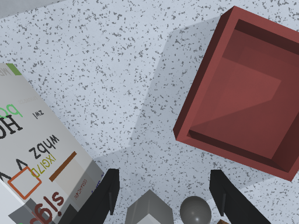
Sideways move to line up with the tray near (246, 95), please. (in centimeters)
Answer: Right: 7.5 cm
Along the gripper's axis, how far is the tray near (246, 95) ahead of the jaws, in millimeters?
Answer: 22 mm
